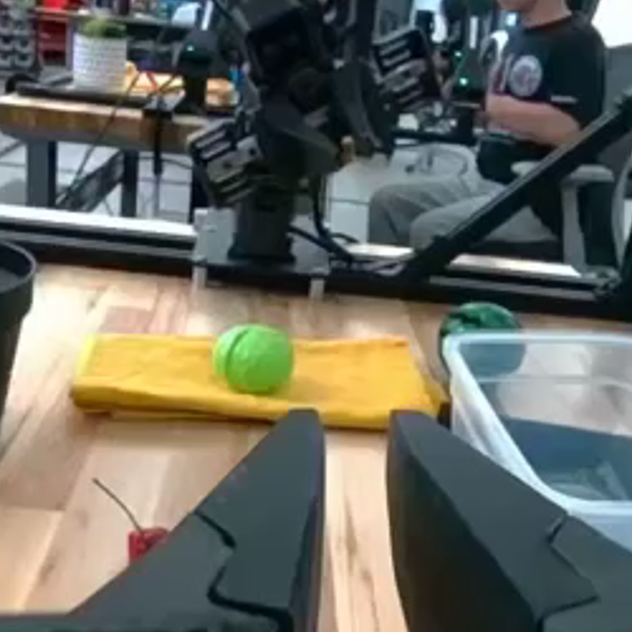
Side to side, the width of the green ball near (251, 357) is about 0.05m.
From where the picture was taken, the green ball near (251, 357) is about 0.53m away.
